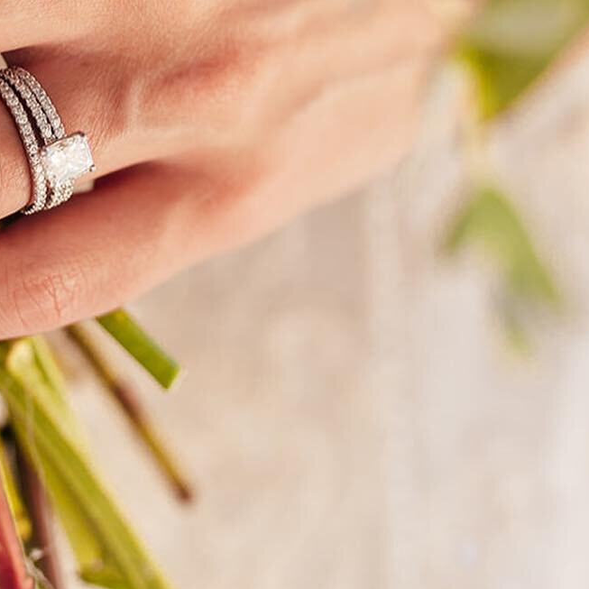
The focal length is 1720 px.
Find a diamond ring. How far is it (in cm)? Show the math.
Location: (41, 138)
Edges: (9, 66), (69, 200)
Apparent span = √((69 - 9)² + (200 - 66)²) = 147 px
Actual span ≈ 2.1 cm
Depth = focal length · actual span / apparent span = 1720 · 2.1 / 147 = 24.6 cm
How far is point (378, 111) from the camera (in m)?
0.323
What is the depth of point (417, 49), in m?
0.329
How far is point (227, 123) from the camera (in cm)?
27.1
